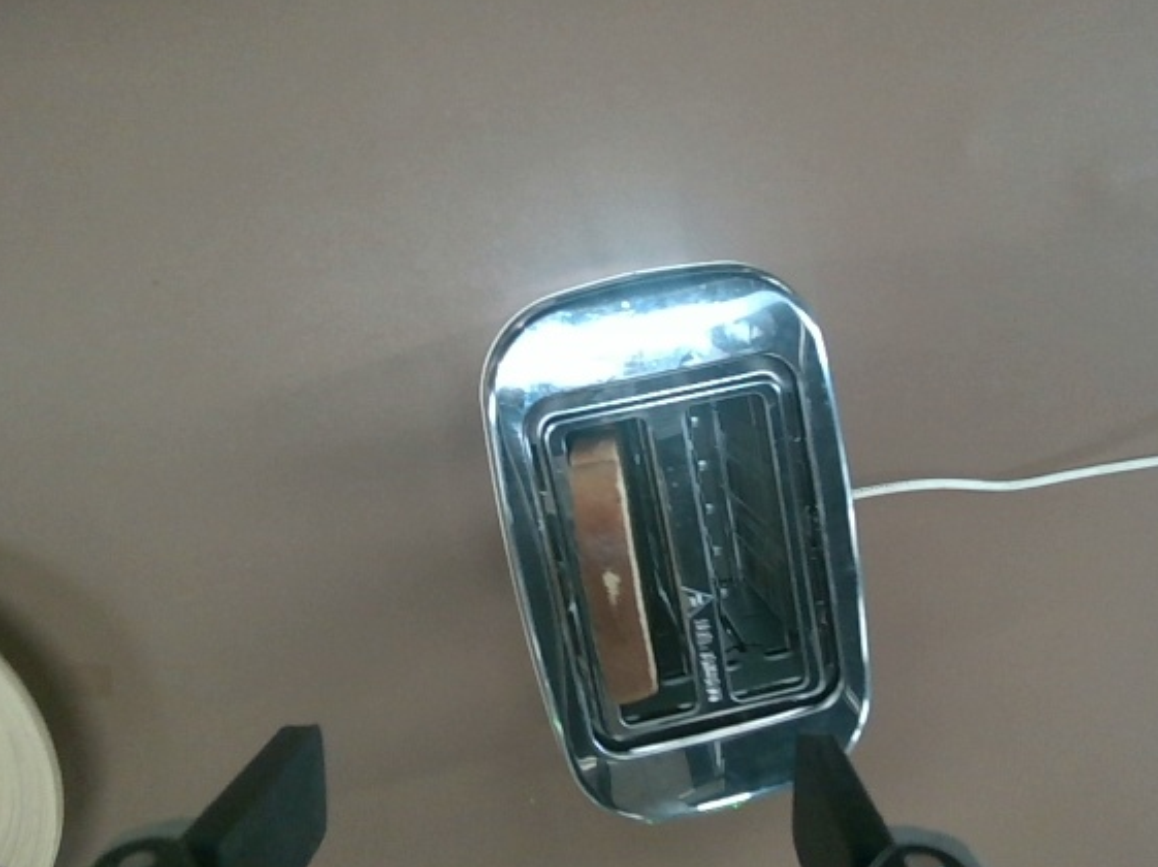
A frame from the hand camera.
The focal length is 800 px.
Measured side to side, is the tan bread at (603, 527) larger than 9mm? Answer in JSON. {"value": true}
What would the tan bread at (603, 527) measure tip to tip? [millimeters] Answer in JSON. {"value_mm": 113}
Give me the range from the camera to the tan bread at (603, 527). [millimeters] Answer in JSON. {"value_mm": 312}
